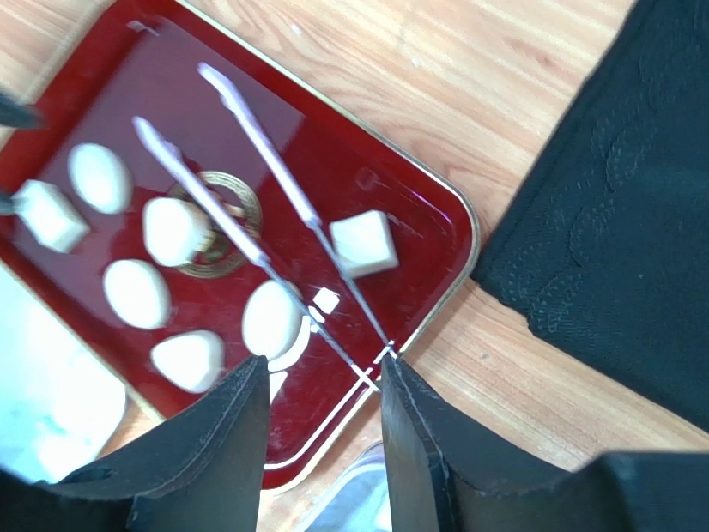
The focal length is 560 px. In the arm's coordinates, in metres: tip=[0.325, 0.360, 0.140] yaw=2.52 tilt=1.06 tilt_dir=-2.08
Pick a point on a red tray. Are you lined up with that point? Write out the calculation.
Red tray: at (127, 75)
Where the gripper would land if lowered vertically: (372, 382)
Error right in the image ~ -0.131 m
Error up in the image ~ 0.168 m
Image right, in the arm's axes = (cos(yaw), sin(yaw)) = (cos(2.52), sin(2.52)) = (-0.813, 0.582)
Image up, in the arm's axes = (-sin(yaw), cos(yaw)) = (-0.582, -0.813)
Move = error right * image right + error up * image up = -0.131 * (-0.813, 0.582) + 0.168 * (-0.582, -0.813) = (0.009, -0.213) m
New position = tip + move = (0.325, 0.360) + (0.009, -0.213) = (0.334, 0.147) m
Length of the move = sqrt(0.009**2 + (-0.213)**2) = 0.213 m
Lined up (within 0.02 m)? 0.213 >= 0.02, so no
